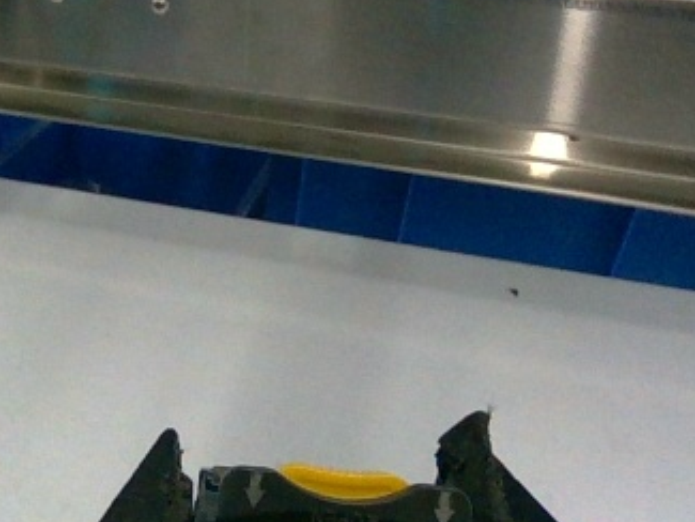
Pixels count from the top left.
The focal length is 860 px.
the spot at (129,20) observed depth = 41 cm
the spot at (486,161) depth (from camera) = 42 cm
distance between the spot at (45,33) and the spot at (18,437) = 20 cm
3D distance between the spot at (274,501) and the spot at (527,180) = 36 cm
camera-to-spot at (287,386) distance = 43 cm
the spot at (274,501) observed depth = 9 cm
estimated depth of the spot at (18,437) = 39 cm
